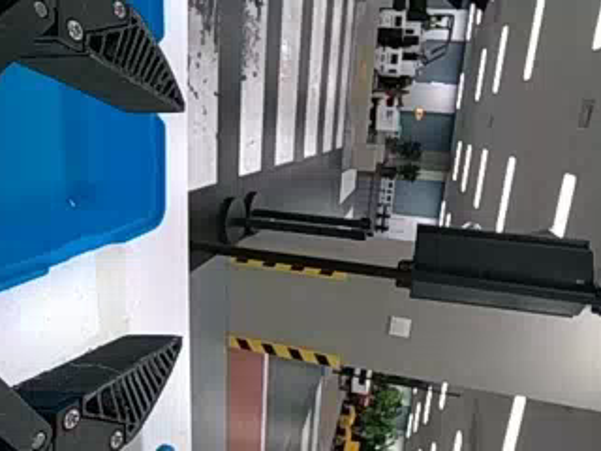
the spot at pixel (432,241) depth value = 171.6cm
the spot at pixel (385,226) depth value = 1181.5cm
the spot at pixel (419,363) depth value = 255.8cm
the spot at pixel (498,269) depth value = 162.4cm
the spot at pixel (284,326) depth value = 275.2cm
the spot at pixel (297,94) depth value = 374.1cm
